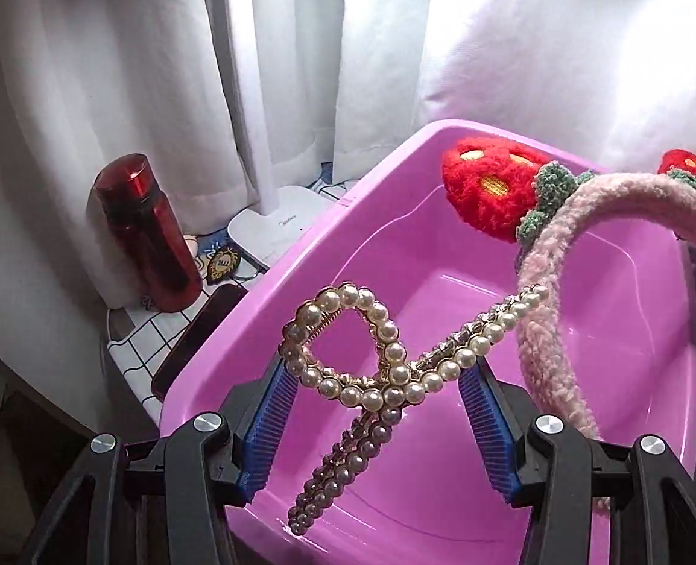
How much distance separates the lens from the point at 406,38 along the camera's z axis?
37.7cm

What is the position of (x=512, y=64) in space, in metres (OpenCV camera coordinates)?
(0.150, -0.202, 0.276)

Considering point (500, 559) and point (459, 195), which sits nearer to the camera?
point (459, 195)

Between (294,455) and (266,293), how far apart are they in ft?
0.52

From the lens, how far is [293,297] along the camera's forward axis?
0.21 m

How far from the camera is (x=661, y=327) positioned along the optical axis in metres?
0.19

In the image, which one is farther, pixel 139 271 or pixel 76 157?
pixel 139 271

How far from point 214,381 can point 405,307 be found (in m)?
0.26

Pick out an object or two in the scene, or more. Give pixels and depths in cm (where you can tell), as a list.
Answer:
- pearl hair clip (379, 368)
- grid-pattern cloth (144, 343): 39.3 cm
- red water bottle (149, 229)
- dark phone-like slab (198, 336)
- pink plastic tub (312, 271): 22.1 cm

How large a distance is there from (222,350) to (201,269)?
32.1cm

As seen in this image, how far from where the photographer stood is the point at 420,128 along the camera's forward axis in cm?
32.8

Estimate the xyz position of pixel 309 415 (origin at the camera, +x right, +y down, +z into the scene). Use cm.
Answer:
(-3.2, 10.6, 28.2)

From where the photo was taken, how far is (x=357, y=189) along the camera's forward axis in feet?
0.82

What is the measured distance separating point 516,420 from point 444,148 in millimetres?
293

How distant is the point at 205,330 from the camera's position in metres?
0.40

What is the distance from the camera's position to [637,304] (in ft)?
0.81

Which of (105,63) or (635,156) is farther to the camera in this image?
(105,63)

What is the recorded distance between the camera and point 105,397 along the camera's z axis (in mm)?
524
